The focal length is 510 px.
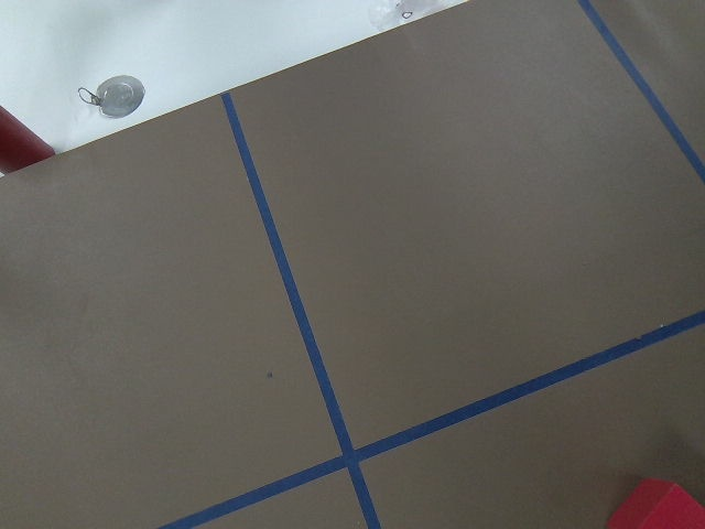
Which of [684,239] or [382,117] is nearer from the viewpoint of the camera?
[684,239]

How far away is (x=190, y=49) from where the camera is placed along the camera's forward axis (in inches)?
27.84

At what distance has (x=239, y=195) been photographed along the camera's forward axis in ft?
1.73

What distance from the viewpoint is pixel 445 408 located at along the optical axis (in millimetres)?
444

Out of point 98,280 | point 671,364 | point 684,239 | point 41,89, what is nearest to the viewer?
point 671,364

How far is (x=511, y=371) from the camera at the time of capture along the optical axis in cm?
44.8

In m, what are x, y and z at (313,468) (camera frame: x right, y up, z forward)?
(-0.034, -0.174, 0.439)

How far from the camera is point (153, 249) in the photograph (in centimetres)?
51.8

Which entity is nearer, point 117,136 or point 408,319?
point 408,319

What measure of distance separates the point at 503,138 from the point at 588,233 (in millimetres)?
126

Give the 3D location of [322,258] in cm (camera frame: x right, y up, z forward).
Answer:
(-2.9, 0.8, 49.7)

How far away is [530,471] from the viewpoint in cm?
42.2

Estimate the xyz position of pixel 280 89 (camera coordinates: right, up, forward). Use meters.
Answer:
(-0.079, 0.194, 0.562)

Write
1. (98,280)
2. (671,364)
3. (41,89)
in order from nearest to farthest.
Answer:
(671,364) < (98,280) < (41,89)

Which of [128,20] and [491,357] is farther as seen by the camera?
[128,20]

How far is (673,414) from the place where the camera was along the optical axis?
0.42 meters

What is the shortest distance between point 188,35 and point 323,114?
12.01 inches

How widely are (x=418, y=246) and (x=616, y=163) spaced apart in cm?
21.0

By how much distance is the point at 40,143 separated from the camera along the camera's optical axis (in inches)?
25.56

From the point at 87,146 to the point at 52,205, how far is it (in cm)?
7.6

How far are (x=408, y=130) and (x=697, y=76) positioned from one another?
0.30 meters

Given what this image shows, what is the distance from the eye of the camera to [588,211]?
48.5cm

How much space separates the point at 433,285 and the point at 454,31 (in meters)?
0.29
